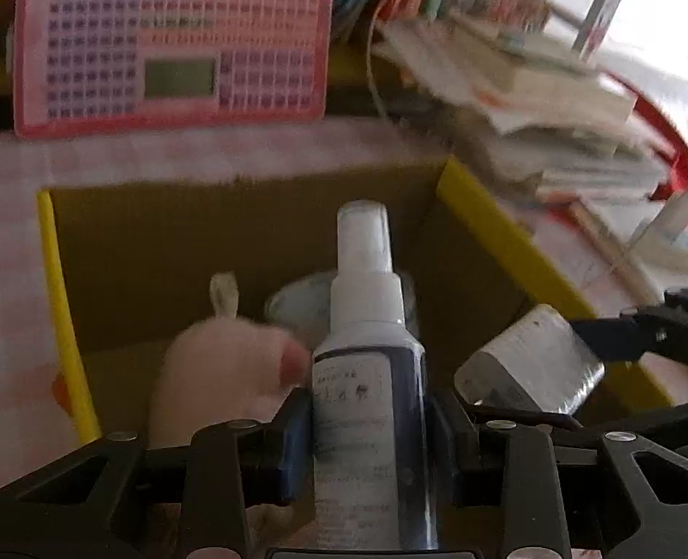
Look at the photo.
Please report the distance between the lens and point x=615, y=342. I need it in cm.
I'd estimate 20.8 cm.
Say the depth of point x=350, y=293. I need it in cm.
About 14.6 cm.
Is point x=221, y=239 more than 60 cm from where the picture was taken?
no
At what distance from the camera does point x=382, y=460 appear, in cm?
12.1 cm.
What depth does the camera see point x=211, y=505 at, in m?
It's 0.073 m away.
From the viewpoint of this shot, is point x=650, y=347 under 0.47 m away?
yes
